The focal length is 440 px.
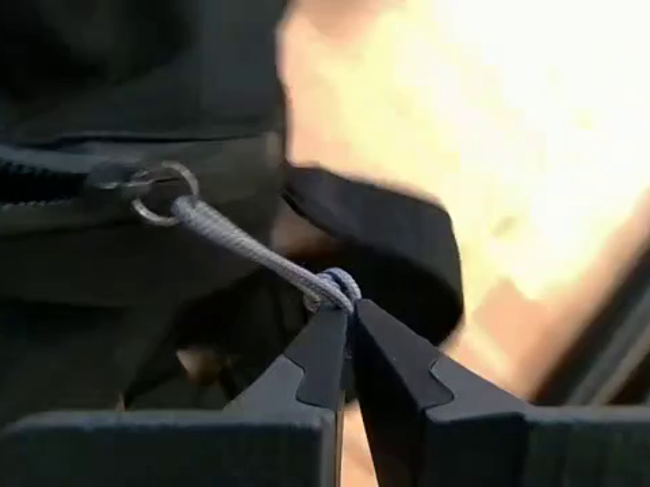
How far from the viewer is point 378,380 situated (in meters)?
0.08

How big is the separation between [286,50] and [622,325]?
26.6 cm

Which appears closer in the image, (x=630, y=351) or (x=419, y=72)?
(x=419, y=72)

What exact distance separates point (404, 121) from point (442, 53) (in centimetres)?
3.8

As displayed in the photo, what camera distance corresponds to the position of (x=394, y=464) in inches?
2.81

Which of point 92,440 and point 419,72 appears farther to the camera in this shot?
point 419,72

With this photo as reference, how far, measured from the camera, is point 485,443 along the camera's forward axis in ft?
0.14

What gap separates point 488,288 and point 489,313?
0.01 m

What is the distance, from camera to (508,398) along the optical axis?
0.06 meters

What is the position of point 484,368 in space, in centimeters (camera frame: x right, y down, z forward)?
(9.0, 7.1, 25.0)

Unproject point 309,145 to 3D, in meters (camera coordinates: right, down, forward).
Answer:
(-0.007, -0.044, 0.197)

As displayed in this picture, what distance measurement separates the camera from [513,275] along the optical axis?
24.7cm

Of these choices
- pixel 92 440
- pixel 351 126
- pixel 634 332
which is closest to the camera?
pixel 92 440

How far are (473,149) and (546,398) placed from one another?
0.16 metres

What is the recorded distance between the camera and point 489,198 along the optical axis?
0.766ft

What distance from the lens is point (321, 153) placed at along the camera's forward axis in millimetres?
199

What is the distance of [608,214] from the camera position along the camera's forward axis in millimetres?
265
